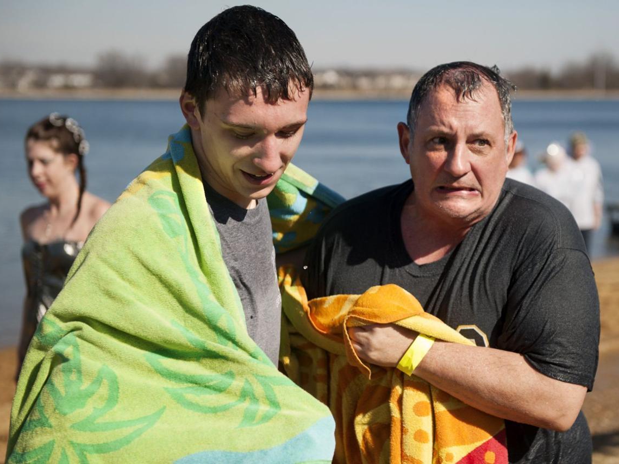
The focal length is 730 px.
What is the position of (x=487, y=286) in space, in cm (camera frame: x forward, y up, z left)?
(237, -18, -57)

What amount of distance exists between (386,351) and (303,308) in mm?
404

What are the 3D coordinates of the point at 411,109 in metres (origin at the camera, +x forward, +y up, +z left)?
(2.52, 0.42, -0.35)

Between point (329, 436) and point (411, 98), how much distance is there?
115cm

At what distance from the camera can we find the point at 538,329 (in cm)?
225

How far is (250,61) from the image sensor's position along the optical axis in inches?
79.7

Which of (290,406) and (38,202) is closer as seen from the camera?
(290,406)

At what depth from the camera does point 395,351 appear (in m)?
2.34

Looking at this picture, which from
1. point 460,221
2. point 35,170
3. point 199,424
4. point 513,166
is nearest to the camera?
point 199,424

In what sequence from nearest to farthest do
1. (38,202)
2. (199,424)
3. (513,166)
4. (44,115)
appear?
(199,424), (513,166), (38,202), (44,115)

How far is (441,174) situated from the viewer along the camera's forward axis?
2404 mm

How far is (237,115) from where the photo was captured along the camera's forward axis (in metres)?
2.03

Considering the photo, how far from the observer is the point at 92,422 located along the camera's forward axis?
1979 millimetres

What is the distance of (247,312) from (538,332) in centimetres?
90

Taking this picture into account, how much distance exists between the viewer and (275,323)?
2.49 meters

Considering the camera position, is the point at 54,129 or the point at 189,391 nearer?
the point at 189,391

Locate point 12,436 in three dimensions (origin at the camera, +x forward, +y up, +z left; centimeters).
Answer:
(211, -59, 86)

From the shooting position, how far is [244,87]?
6.61ft

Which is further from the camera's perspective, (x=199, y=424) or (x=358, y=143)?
(x=358, y=143)

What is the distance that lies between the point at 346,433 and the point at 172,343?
84 cm

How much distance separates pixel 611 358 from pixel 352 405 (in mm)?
6104

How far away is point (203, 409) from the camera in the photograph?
2.04m

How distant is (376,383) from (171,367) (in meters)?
0.76
